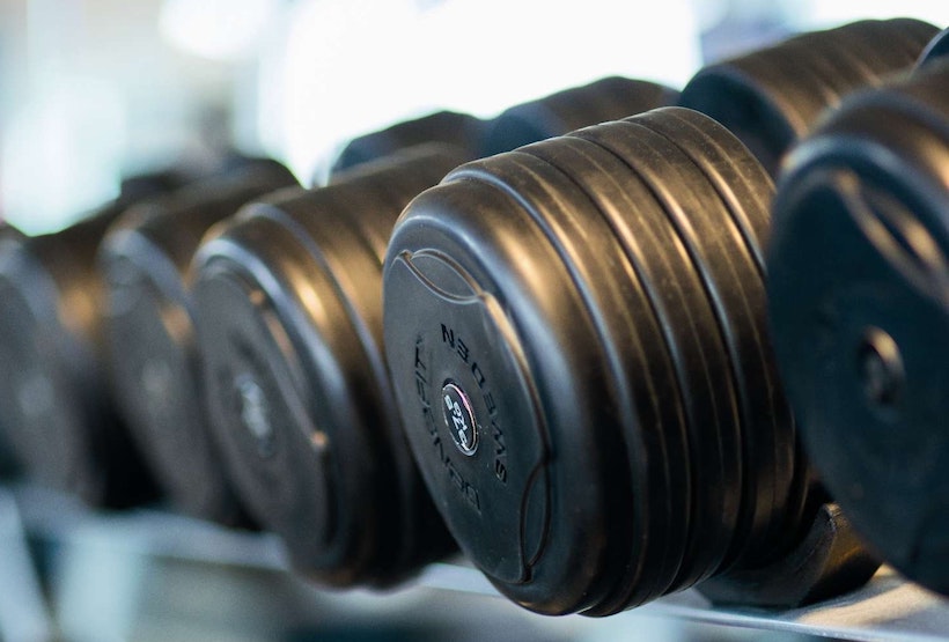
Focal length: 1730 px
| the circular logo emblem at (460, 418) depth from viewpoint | 64.0 cm |
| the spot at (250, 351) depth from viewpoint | 76.9 cm |
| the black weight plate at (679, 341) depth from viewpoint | 59.6 cm |
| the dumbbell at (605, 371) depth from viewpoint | 58.9 cm |
